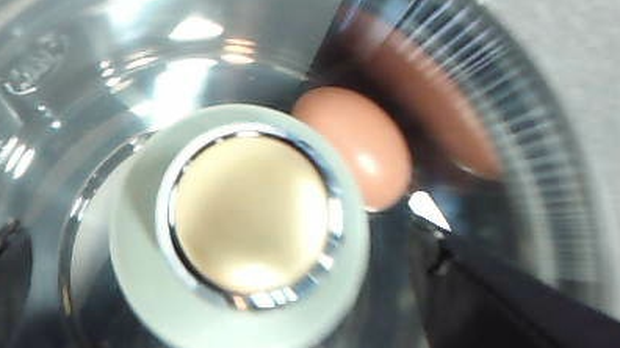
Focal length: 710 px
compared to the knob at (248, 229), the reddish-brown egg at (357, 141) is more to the right in this shot.
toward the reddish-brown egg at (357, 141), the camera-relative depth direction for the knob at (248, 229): farther
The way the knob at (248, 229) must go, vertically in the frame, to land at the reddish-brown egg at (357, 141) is up.
